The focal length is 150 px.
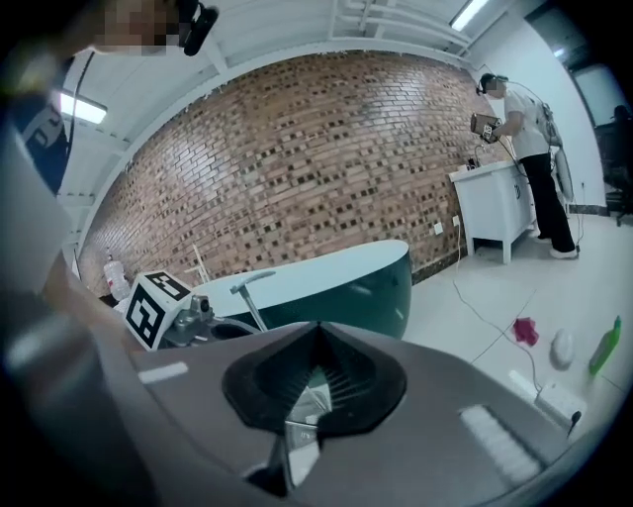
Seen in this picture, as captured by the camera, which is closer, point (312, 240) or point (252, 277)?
point (252, 277)

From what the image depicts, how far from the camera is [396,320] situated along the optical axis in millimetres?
623

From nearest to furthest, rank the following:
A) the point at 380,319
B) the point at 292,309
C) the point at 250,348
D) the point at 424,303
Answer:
the point at 250,348 → the point at 292,309 → the point at 380,319 → the point at 424,303

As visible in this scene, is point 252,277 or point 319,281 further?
point 319,281

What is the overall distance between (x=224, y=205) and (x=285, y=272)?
0.713 metres

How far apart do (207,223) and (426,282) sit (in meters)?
1.895

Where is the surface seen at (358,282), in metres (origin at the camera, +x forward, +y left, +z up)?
(0.520, -0.135, -0.118)

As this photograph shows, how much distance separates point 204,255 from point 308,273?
0.898 metres

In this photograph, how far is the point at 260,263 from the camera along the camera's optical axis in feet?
3.611

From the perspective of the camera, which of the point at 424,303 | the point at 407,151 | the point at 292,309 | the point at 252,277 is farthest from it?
the point at 407,151

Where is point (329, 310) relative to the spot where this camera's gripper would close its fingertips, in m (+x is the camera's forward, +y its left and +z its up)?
(0.394, -0.038, -0.159)

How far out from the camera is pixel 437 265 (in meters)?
1.150

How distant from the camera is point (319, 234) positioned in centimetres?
108.4

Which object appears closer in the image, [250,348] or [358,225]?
[250,348]

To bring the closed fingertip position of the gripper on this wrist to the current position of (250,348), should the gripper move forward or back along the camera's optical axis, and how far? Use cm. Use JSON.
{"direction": "back", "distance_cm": 4.6}

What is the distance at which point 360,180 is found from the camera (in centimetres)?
103.6

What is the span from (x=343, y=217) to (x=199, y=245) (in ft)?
3.958

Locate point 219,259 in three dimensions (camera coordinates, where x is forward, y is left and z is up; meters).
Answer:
(1.083, 0.830, -0.082)

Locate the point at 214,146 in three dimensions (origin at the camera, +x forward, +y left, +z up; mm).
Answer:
(937, 886, 862)

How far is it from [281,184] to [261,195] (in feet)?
0.546

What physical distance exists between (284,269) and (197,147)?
1.326m

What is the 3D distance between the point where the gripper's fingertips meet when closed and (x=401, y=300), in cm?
64.5

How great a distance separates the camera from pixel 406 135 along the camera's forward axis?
98.3cm

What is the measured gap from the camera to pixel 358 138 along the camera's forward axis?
98.2cm

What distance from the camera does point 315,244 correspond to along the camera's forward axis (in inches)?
43.04

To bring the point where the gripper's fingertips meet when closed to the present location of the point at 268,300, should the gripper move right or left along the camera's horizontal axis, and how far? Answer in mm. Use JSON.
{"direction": "left", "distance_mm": 373}

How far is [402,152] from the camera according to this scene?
1007mm
